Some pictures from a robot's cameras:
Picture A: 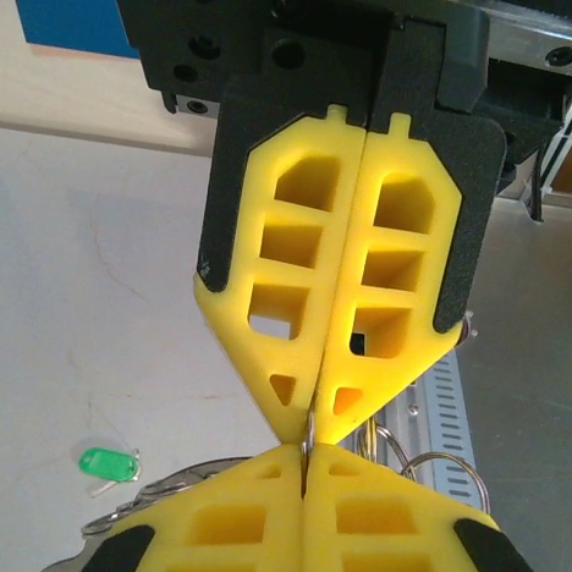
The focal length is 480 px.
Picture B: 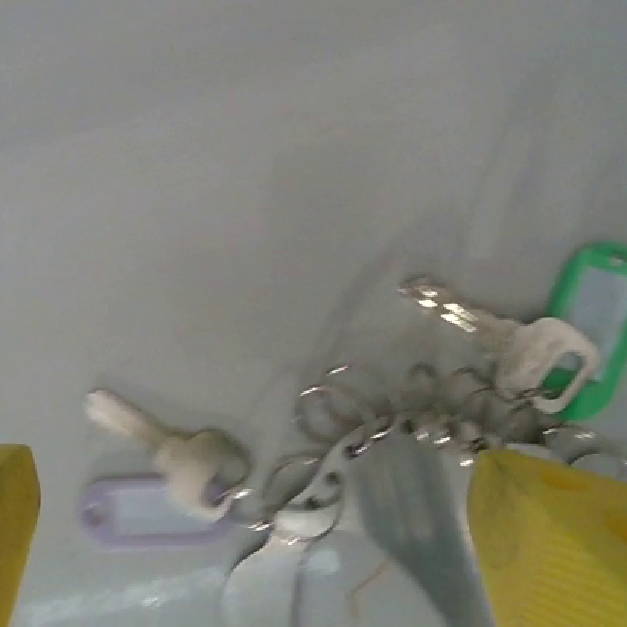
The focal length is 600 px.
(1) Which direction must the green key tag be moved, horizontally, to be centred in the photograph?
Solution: Left
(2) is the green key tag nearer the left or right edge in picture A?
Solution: Left
